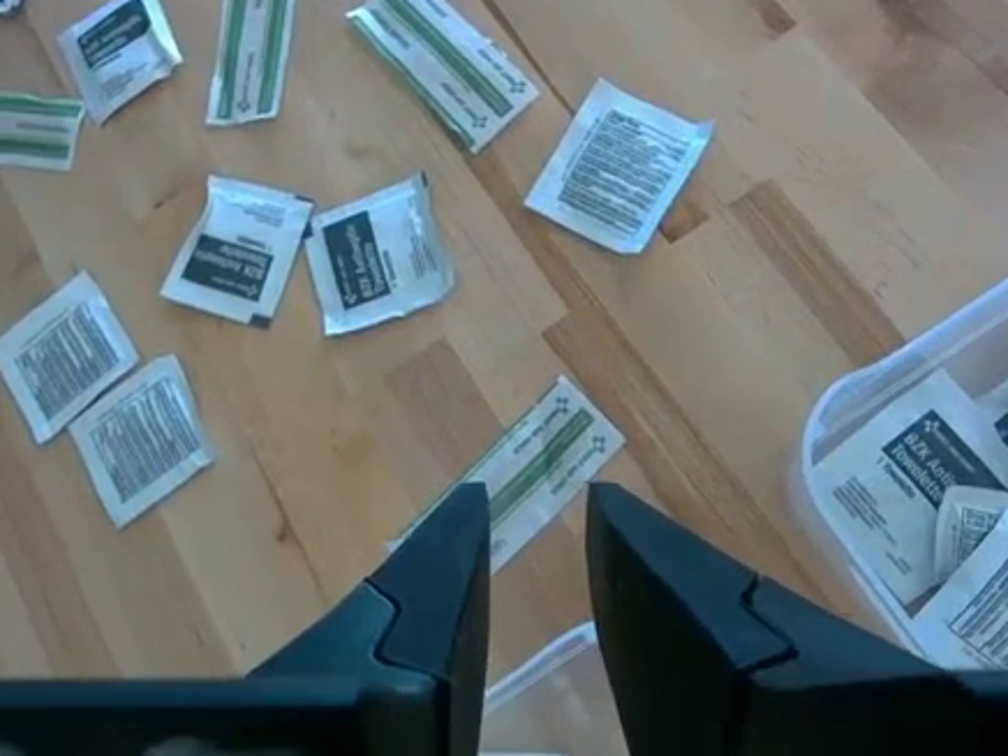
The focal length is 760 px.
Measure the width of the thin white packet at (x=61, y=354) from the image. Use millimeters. ~56 mm
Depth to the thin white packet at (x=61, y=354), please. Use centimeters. ~31.8 cm
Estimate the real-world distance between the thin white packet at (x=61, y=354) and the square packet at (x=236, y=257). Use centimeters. ~8.9 cm
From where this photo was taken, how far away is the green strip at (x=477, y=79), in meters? ~0.300 m
